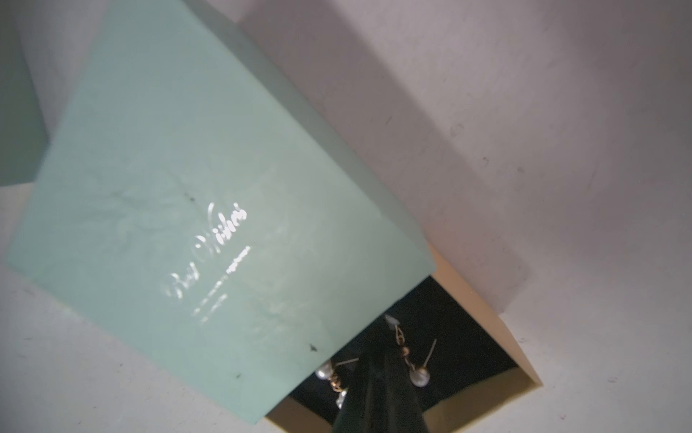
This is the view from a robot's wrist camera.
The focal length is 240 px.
Estimate the true distance between point [70, 178] and point [574, 175].
(A) 6 inches
(B) 10 inches
(C) 4 inches
(D) 2 inches
Answer: A
Point [567, 228] and point [631, 23]: which is further from the camera?
(A) point [631, 23]
(B) point [567, 228]
Answer: B
Estimate the distance that separates point [445, 25] and point [567, 401].
(A) 7 inches
(B) 4 inches
(C) 2 inches
(D) 12 inches
Answer: A
